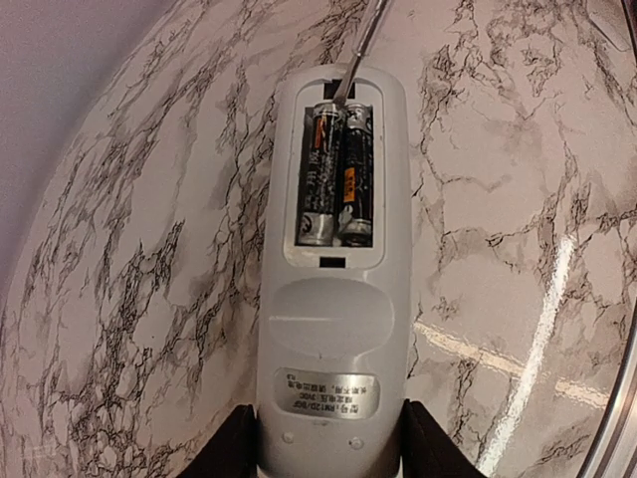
Between the point at (160, 25) and the point at (83, 272), which is nearer the lens?
=> the point at (83, 272)
How far is the point at (229, 363) from me, looking through this camera? No need to be exact. Spell it out.
=> ten inches
How far is the point at (158, 349) from me, looking through this camera? No need to be exact. Spell it out.
=> ten inches
What's the range from the camera to the point at (97, 19)? No need to be exact. Spell it out.
=> fifteen inches
Distance from camera: which is greater, the point at (88, 407) or the point at (321, 259)?
=> the point at (88, 407)
